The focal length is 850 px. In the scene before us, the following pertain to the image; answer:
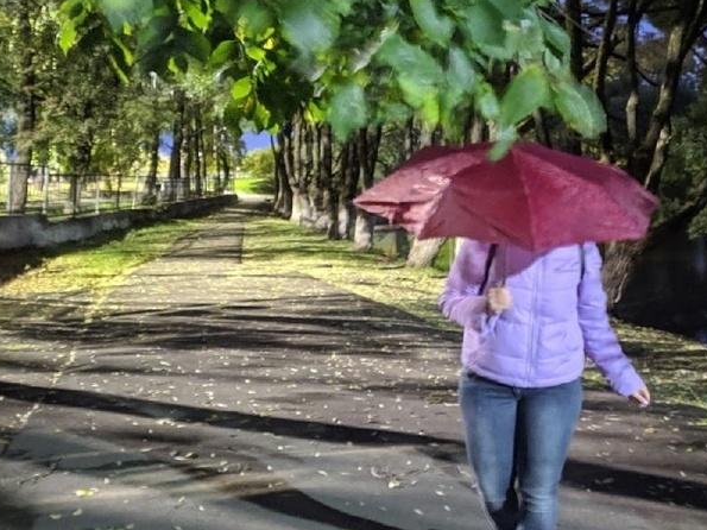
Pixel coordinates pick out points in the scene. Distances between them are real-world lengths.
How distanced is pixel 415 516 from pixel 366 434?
5.36 ft

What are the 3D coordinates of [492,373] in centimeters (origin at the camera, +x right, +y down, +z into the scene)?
(55, 43, 336)

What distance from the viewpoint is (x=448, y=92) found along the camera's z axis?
2.07 metres

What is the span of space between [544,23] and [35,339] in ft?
29.3

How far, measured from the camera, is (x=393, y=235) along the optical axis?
2789cm

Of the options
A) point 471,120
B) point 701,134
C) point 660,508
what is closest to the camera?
point 660,508

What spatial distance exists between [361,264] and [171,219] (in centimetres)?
2643

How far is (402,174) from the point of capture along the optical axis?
3410 mm

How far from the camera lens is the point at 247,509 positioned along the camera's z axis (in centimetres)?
484

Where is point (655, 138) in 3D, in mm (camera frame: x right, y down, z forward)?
(4822, -2018, 13135)

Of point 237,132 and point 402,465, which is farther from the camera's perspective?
point 402,465

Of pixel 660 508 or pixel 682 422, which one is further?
pixel 682 422

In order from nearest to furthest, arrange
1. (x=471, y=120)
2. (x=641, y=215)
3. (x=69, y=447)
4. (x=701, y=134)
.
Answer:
(x=641, y=215)
(x=69, y=447)
(x=471, y=120)
(x=701, y=134)

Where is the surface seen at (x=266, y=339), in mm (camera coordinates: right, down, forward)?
(-1021, 877, 10451)

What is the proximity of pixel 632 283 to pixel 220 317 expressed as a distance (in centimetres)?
3229

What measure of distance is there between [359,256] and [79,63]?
10581mm

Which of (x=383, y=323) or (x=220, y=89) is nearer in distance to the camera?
(x=383, y=323)

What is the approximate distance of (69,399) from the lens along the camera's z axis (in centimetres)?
725

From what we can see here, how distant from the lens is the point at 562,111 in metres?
1.84

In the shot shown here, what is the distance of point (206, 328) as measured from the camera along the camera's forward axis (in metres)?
11.2

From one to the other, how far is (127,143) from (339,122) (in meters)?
33.0

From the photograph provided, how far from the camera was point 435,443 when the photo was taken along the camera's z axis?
6112 millimetres

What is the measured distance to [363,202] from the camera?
3514mm
